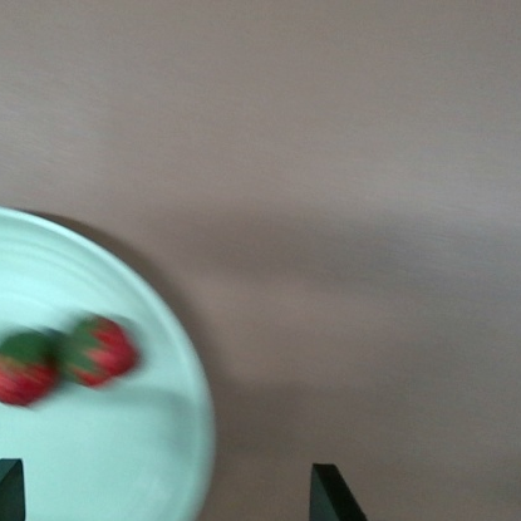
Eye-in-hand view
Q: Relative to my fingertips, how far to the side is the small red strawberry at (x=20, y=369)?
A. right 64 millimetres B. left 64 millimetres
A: B
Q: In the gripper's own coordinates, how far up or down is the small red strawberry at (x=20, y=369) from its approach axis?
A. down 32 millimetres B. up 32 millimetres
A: B
